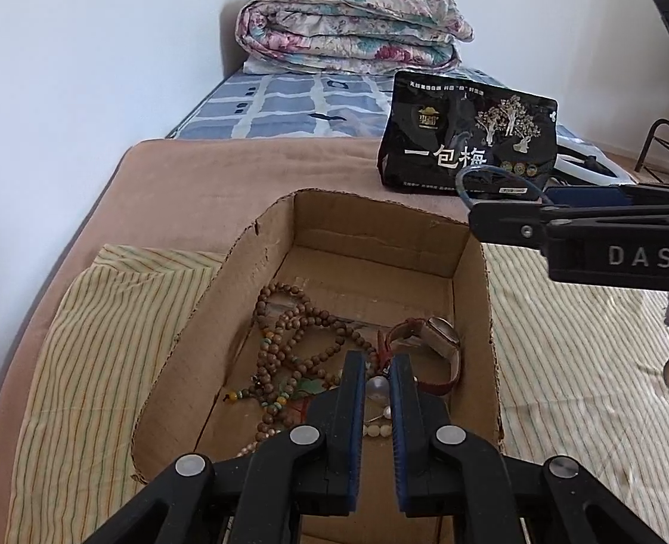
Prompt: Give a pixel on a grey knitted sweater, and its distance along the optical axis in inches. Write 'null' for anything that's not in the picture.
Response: null

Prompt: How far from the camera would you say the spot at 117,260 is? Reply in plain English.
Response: The distance between the lens and the spot at 117,260 is 12.6 inches.

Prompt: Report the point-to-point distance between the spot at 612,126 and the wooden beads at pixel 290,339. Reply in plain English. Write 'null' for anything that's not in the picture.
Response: The vector from the spot at 612,126 to the wooden beads at pixel 290,339 has a length of 90.0 inches.

